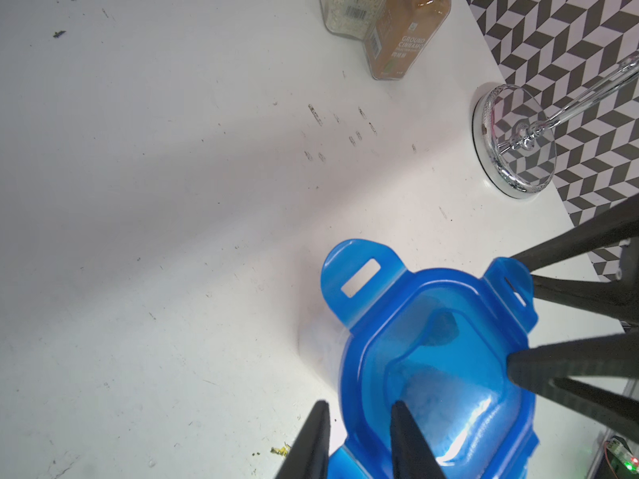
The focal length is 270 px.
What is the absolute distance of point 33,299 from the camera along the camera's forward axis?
0.186 m

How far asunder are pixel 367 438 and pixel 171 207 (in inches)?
7.92

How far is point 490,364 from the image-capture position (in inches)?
4.24

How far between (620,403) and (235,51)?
335 millimetres

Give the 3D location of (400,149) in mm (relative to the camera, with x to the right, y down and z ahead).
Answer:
(94, -94, 302)

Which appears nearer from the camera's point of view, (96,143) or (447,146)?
(96,143)

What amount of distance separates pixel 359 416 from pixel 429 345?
3.9 centimetres

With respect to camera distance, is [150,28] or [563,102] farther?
[563,102]

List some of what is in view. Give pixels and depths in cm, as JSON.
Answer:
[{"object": "lid", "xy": [439, 352], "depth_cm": 10.7}]

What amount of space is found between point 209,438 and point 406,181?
11.18 inches

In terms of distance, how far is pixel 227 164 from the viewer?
23.9 cm

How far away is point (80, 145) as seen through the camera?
21.0 cm

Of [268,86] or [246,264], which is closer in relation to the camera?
[246,264]

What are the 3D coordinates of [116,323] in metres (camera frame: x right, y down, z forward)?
(-0.135, 0.054, 0.195)

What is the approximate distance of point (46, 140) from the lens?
20.5cm

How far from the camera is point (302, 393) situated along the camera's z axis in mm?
220

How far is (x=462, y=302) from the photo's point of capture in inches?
4.35

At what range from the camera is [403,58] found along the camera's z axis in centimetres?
28.0
